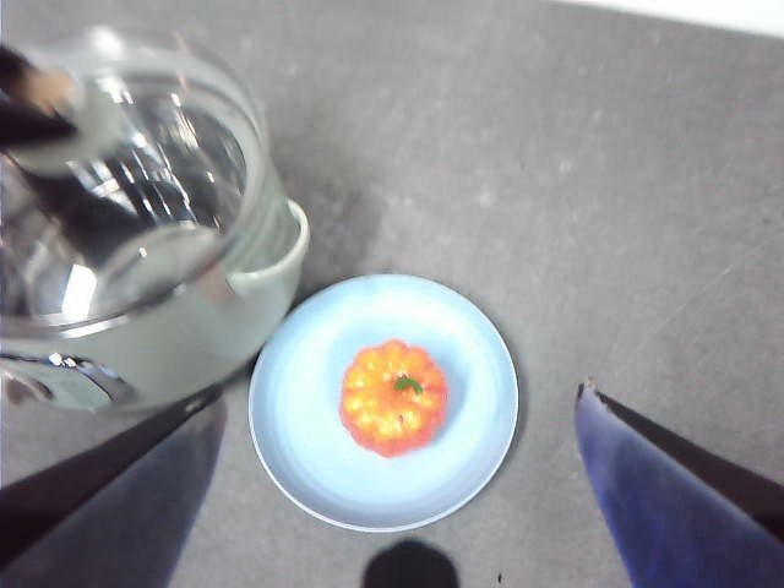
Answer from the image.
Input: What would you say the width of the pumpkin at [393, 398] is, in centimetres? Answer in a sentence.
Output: The real-world width of the pumpkin at [393, 398] is close to 7.6 centimetres.
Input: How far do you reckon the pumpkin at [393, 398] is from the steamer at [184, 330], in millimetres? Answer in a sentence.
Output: The straight-line distance between the pumpkin at [393, 398] and the steamer at [184, 330] is 143 millimetres.
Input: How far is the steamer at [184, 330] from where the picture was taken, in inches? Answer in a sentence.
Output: The range from the camera to the steamer at [184, 330] is 13.9 inches.
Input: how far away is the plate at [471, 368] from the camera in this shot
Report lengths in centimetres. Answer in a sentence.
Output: The depth of the plate at [471, 368] is 43.6 centimetres.
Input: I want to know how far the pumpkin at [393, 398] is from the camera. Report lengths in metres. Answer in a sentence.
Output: From the lens, the pumpkin at [393, 398] is about 0.372 metres away.
